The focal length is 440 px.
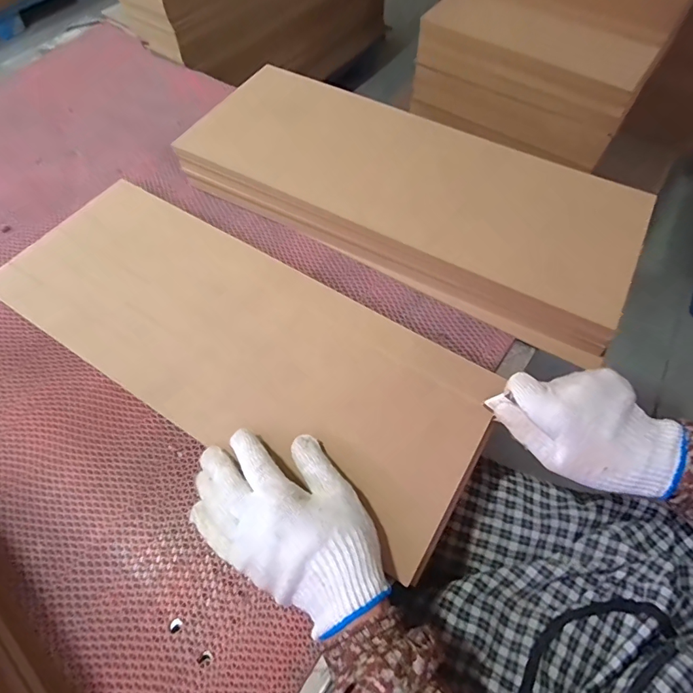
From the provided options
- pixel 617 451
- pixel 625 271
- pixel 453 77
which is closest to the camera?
pixel 617 451

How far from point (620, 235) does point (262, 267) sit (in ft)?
1.272

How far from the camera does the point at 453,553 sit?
426 mm

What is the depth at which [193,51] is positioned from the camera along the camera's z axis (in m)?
1.127

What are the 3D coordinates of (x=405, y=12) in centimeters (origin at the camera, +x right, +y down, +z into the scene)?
(21.8, -124.0, 158.5)

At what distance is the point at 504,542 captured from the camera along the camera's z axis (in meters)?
0.413

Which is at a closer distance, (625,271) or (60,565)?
(60,565)

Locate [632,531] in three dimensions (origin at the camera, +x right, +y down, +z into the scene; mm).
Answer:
(270, 173, 412)

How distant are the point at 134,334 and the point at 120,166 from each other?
29.3cm

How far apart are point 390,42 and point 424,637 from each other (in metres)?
2.005

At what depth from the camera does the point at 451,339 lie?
464mm

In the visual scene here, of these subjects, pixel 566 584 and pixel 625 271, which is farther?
pixel 625 271

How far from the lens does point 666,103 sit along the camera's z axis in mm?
1190

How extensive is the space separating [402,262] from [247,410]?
22.7cm

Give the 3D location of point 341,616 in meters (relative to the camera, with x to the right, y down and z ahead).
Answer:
(-0.003, 0.181, 0.301)

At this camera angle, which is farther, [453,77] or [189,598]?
[453,77]

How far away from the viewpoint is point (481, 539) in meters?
0.418

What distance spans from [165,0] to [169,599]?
1.232 metres

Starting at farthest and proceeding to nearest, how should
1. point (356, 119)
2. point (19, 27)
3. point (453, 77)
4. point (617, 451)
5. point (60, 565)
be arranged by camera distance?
point (19, 27) > point (453, 77) > point (356, 119) > point (60, 565) > point (617, 451)

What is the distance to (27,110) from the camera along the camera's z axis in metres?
0.643

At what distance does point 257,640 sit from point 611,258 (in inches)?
18.78

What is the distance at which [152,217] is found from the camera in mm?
523

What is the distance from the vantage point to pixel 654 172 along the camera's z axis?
1.360 m
